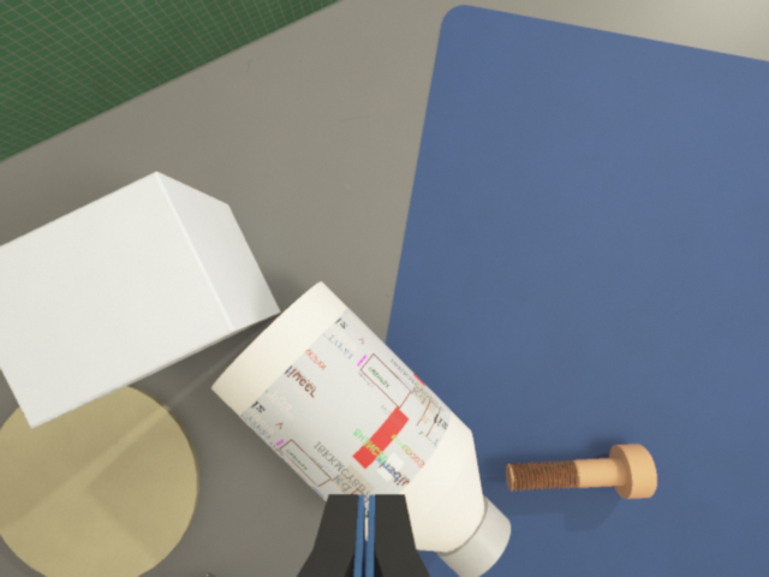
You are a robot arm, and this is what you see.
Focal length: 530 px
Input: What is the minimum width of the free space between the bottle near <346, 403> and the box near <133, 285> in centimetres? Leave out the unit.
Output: 0.5
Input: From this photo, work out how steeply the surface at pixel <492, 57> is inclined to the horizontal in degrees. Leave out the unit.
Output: 0
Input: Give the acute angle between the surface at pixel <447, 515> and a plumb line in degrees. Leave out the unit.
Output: 54
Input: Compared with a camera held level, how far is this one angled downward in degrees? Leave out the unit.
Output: 88
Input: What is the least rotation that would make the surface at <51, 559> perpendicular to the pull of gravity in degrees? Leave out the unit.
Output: 0
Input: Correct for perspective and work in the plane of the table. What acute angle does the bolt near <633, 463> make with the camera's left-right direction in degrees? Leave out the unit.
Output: 3
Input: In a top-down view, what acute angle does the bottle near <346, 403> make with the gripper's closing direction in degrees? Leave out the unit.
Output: 45
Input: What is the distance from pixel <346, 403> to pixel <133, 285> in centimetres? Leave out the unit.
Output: 8.0
